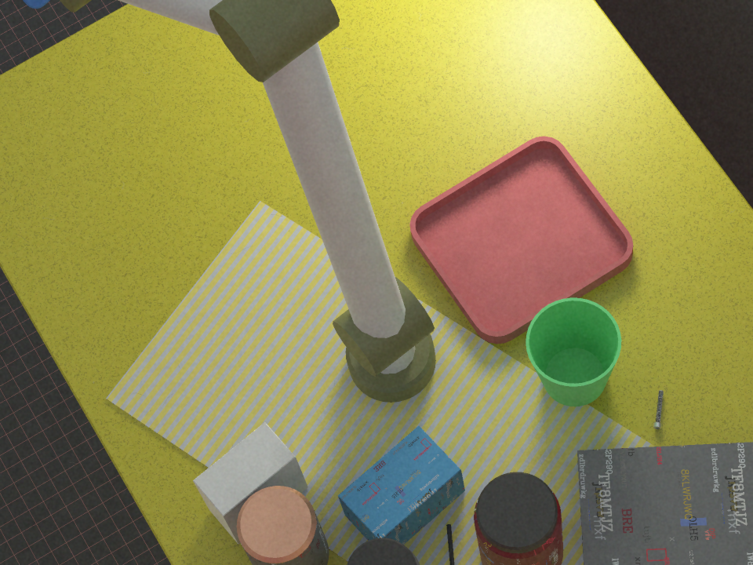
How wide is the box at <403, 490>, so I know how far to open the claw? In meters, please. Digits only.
0.11
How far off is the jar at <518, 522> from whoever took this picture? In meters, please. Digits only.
1.93
